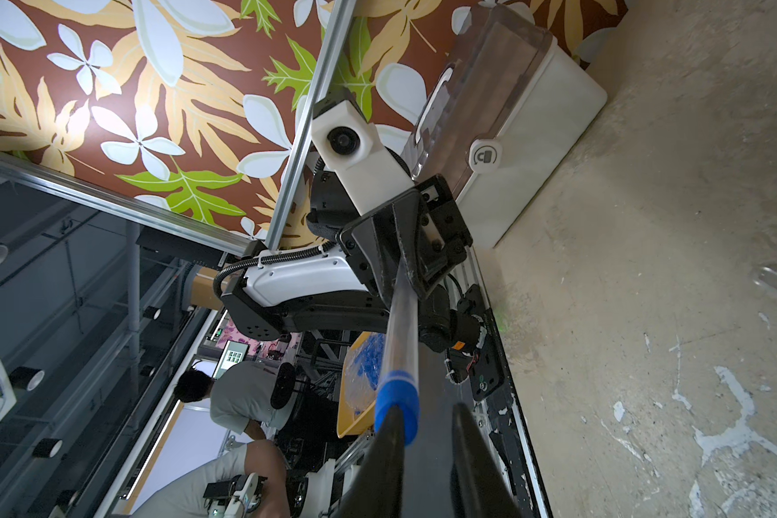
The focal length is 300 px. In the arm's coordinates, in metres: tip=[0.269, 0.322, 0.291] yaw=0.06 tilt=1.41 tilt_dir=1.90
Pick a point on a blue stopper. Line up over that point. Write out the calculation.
Blue stopper: pixel (396, 394)
Where the gripper would land: (427, 420)
Error right in the image: about 0.000 m
Error up in the image: about 0.005 m
Image right, in the arm's axes = (cos(yaw), sin(yaw)) = (cos(0.06), sin(0.06)) = (0.998, 0.060)
Image up, in the arm's axes = (-sin(yaw), cos(yaw)) = (-0.060, 0.998)
Move = error right * image right + error up * image up = 0.000 * (0.998, 0.060) + 0.005 * (-0.060, 0.998) = (0.000, 0.005) m
Goal = tip + move = (0.269, 0.322) + (0.000, 0.005) = (0.269, 0.327) m
Distance to move = sqrt(0.000^2 + 0.005^2) = 0.005 m
Lined up before the move (within 0.02 m)? 0.005 < 0.02, so yes
